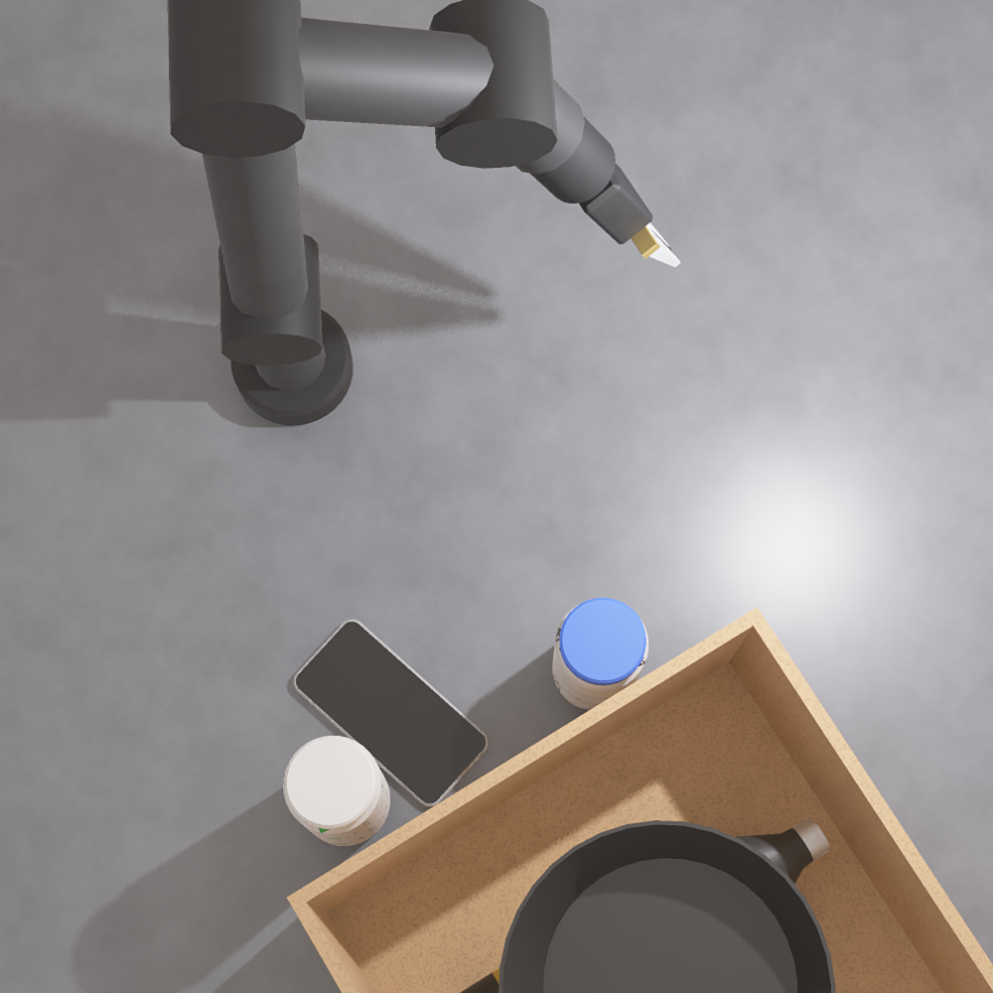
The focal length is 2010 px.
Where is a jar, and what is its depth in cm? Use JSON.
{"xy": [337, 790], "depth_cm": 146.7}
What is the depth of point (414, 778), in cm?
161.0
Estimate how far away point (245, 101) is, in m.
1.100
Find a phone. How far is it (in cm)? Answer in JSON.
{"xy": [391, 712], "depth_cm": 162.2}
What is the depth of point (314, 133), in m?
1.753
